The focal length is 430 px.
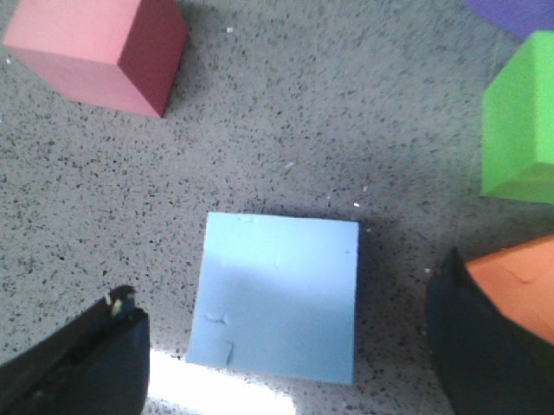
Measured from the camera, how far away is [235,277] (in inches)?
6.60

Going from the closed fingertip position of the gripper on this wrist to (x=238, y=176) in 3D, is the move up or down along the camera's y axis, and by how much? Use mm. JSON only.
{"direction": "up", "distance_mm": 44}

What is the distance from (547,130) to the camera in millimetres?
173

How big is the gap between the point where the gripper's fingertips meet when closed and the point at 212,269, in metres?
0.06

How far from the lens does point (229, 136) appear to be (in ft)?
0.81

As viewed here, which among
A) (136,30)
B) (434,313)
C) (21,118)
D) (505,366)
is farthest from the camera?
(21,118)

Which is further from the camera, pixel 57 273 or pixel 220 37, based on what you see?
pixel 220 37

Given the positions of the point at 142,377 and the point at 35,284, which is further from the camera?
the point at 35,284

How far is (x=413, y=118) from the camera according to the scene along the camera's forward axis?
0.790 feet

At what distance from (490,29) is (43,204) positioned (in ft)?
0.91

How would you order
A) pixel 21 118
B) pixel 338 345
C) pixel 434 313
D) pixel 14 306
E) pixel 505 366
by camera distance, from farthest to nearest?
pixel 21 118 → pixel 14 306 → pixel 338 345 → pixel 434 313 → pixel 505 366

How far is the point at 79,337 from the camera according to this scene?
86 mm

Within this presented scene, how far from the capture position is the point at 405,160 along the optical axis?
23.4 centimetres

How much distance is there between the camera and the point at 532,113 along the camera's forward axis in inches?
7.02

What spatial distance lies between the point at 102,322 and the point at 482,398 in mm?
81

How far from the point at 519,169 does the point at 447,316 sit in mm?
111

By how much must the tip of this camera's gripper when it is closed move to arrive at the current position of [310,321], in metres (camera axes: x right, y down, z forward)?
(0.011, 0.015, 0.045)

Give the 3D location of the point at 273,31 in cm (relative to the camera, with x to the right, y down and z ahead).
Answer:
(-0.1, -10.2, 26.3)

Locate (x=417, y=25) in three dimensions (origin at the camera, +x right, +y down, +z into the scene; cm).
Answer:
(8.6, -10.3, 25.6)

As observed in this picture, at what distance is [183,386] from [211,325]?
73 mm

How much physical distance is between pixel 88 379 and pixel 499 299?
0.456 ft

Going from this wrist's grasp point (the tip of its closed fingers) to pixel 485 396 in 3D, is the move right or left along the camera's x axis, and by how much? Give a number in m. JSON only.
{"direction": "right", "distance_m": 0.040}

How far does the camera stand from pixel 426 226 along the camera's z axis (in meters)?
0.22

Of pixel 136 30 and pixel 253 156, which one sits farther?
pixel 253 156

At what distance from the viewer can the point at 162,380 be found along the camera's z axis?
217mm

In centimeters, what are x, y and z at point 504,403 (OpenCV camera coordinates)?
(4.3, 3.8, 8.0)
